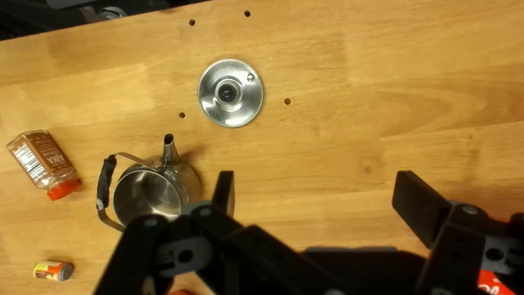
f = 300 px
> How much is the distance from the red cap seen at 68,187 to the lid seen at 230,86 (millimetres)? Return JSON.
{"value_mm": 294}
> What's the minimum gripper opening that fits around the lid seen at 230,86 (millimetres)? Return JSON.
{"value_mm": 92}
